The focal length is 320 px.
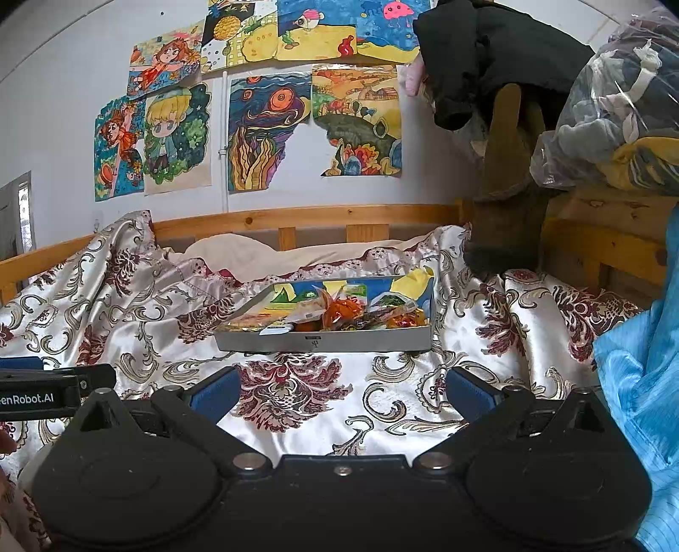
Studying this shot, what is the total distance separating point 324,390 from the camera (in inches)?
15.27

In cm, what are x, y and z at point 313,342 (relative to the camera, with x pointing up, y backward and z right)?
(-7.0, -45.3, -4.3)

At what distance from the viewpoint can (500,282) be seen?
1.640 feet

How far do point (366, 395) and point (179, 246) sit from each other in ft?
2.523

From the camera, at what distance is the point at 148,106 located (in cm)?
79.0

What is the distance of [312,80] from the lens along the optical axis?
0.800 meters

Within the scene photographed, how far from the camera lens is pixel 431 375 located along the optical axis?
0.386m

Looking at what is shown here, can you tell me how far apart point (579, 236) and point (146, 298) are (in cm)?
87.1

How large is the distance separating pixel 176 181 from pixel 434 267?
81.6 cm

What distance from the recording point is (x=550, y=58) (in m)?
0.363

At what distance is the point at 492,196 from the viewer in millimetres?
466

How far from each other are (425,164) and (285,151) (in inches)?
16.51

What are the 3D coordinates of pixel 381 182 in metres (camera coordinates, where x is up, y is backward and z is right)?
(0.326, -0.896, 0.113)

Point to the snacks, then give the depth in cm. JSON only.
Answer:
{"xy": [343, 312], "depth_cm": 48.9}

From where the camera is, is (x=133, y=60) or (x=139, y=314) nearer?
(x=139, y=314)

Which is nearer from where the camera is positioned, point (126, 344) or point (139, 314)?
point (126, 344)

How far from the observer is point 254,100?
2.665ft

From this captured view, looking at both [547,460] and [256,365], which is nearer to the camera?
[547,460]
